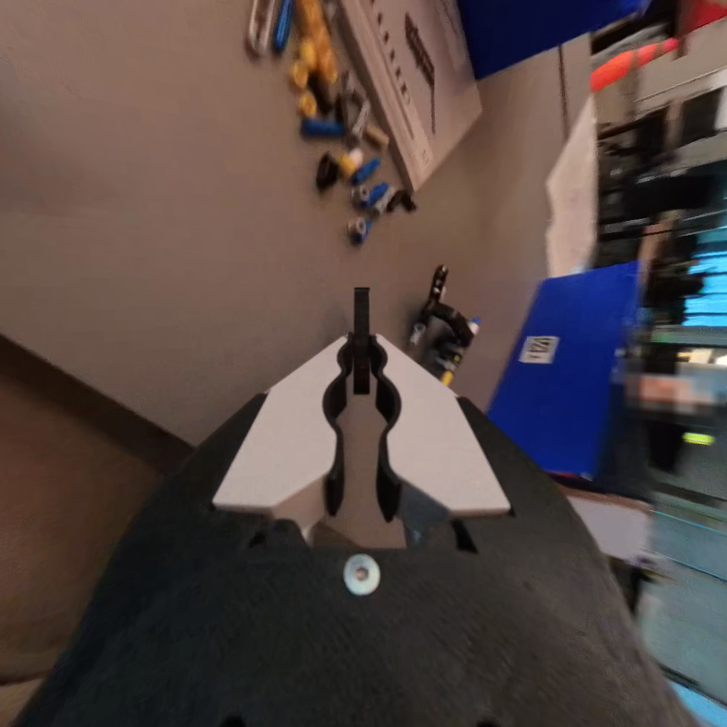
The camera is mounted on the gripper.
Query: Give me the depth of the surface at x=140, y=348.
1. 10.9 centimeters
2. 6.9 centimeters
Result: 1.
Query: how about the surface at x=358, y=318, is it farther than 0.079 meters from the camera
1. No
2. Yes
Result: 2.
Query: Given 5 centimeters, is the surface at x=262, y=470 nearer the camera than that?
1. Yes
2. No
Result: 2.
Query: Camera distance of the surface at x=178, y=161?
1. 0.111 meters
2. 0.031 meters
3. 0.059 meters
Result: 1.
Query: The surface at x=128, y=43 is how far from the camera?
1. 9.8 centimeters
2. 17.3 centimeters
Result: 1.
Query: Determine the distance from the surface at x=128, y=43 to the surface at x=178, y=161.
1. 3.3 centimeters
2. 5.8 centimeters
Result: 1.
